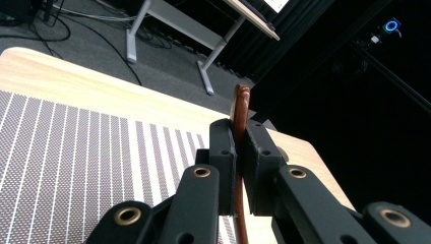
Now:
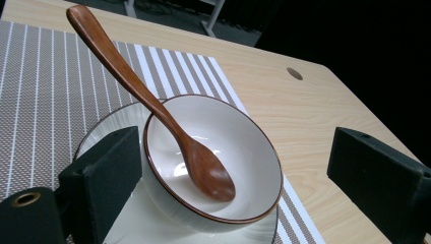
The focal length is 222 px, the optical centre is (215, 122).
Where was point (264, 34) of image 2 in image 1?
[255, 88]
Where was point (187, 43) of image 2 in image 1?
[183, 116]
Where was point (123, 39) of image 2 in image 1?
[118, 112]
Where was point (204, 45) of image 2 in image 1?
[200, 119]
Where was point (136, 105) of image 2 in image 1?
hidden
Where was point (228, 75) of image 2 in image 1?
hidden
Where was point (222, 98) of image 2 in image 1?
hidden
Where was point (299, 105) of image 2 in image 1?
hidden
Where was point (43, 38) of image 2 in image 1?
[27, 111]
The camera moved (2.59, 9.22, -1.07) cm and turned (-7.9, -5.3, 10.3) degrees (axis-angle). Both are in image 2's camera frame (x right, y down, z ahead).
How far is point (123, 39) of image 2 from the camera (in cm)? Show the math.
Match in image 1: (118, 112)
Lens distortion: small
With the camera's turn undone = (118, 112) rotated by (7.9, 5.3, -10.3) degrees = (138, 97)
Parallax in y = 97 − 39 = 58 px
Pixels from centre = 97 − 122 = -25 px
Depth = (focal length × move down − pixels from centre × move ahead) ÷ parallax = (222 × 9.22 − (-25) × (-1.07)) ÷ 58 = (2046.84 − 26.75) ÷ 58 = 2020.09 ÷ 58 = 34.8 cm
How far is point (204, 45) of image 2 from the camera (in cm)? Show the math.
Match in image 1: (200, 119)
Lens distortion: small
With the camera's turn undone = (200, 119) rotated by (7.9, 5.3, -10.3) degrees = (217, 89)
Parallax in y = 89 − 45 = 44 px
Pixels from centre = 89 − 122 = -33 px
Depth = (focal length × move down − pixels from centre × move ahead) ÷ parallax = (222 × 9.22 − (-33) × (-1.07)) ÷ 44 = (2046.84 − 35.31) ÷ 44 = 2011.53 ÷ 44 = 45.7 cm
